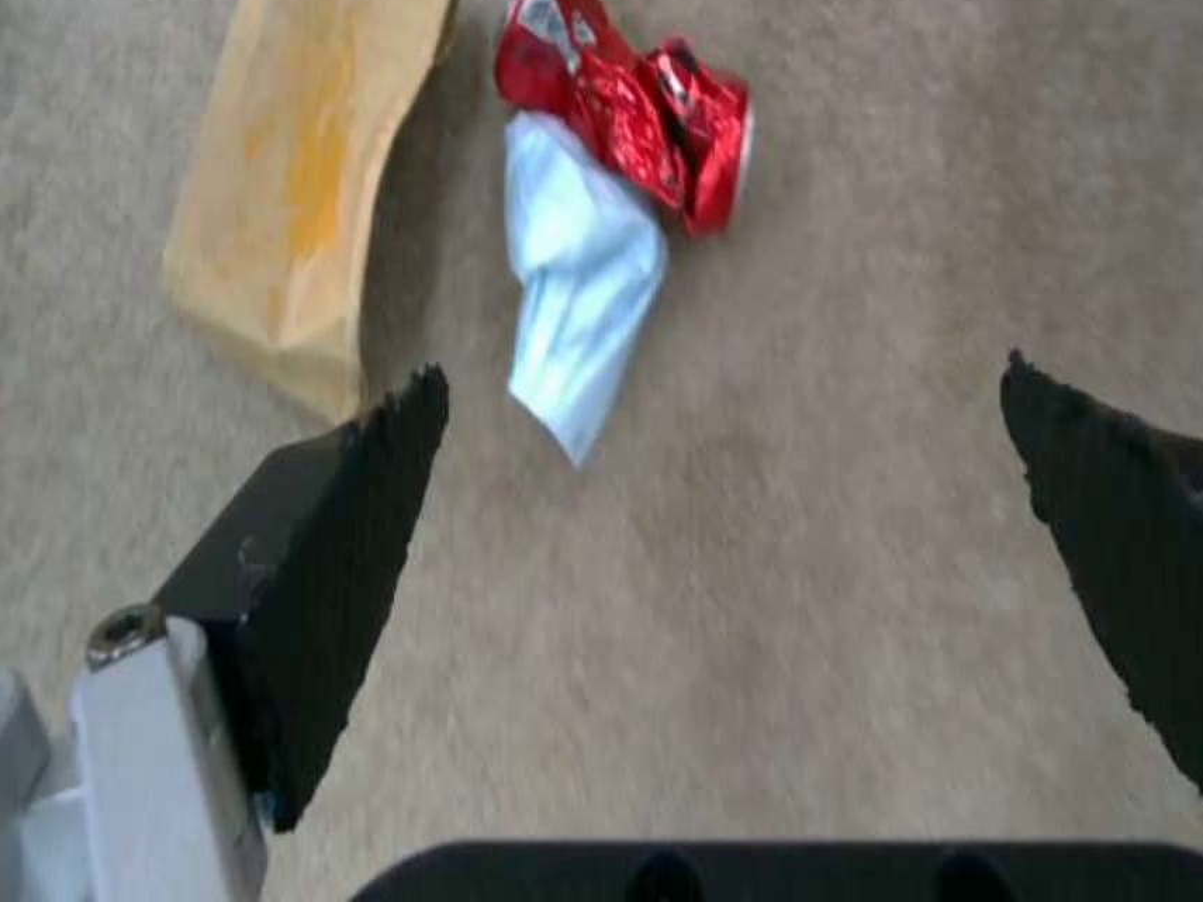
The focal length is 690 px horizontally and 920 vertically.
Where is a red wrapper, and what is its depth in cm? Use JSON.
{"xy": [666, 118], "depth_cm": 30.8}
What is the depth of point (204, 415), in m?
0.340
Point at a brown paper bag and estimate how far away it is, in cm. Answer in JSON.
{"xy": [341, 20], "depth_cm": 29.1}
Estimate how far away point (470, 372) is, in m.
0.335
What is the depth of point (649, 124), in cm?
30.7
